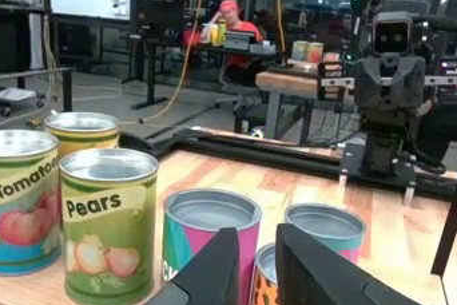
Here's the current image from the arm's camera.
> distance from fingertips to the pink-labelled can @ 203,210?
roughly 196 millimeters
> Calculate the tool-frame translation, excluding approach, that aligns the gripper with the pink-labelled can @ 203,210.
left 19 millimeters; down 76 millimeters
